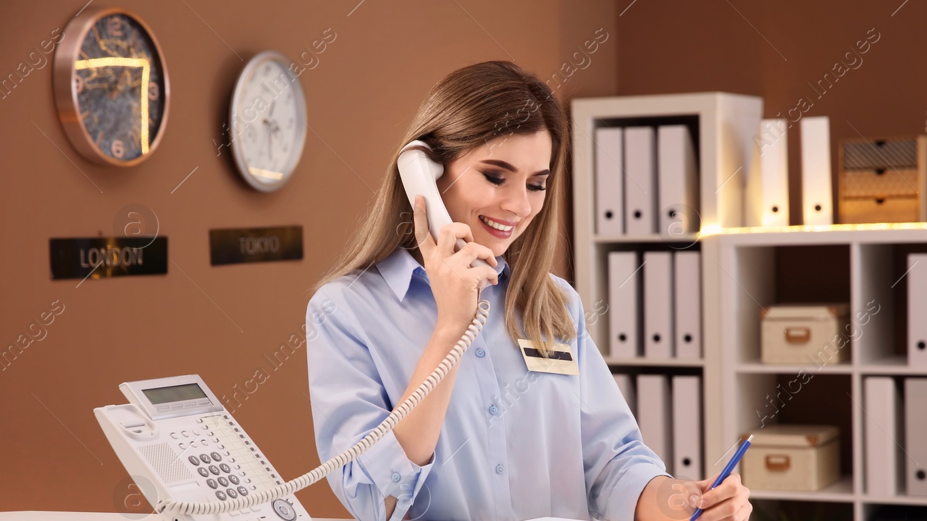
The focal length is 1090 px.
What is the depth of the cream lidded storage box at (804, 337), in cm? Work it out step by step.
Edges: (761, 333), (848, 333)
True span ≈ 30.4 cm
Span in the image = 848 - 761 = 87 px
Depth = focal length × true span / span in the image = 1090 × 30.4 / 87 = 380.9 cm
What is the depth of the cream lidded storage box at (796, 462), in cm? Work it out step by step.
Edges: (740, 462), (839, 462)
True span ≈ 34.7 cm
Span in the image = 839 - 740 = 99 px
Depth = focal length × true span / span in the image = 1090 × 34.7 / 99 = 382.1 cm
